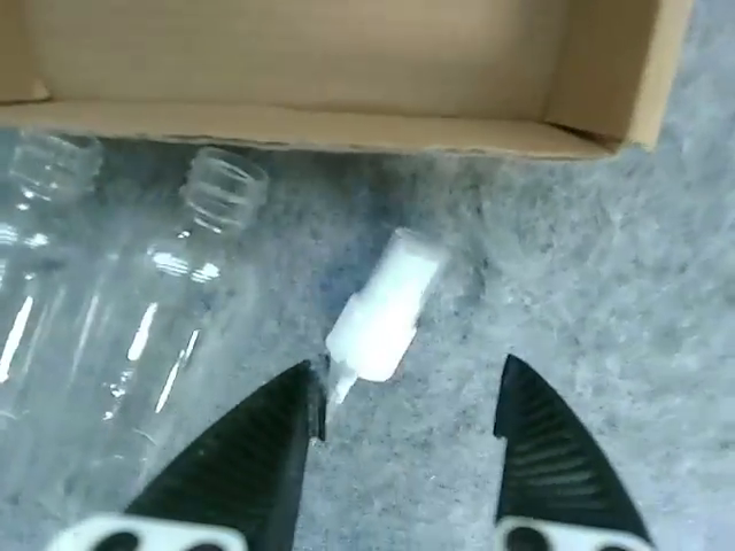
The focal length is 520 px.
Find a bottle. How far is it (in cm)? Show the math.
Location: (156, 301)
Endpoints: (87, 316), (196, 348)
Apparent span = √((196 - 87)² + (348 - 316)²) = 114 px
Actual span ≈ 3.6 cm
Depth = focal length · actual span / apparent span = 520 · 3.6 / 114 = 16.4 cm
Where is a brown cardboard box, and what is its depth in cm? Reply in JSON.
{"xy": [521, 77], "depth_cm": 13.7}
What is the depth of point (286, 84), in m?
0.140
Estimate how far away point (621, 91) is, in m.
0.103
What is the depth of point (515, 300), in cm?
16.1
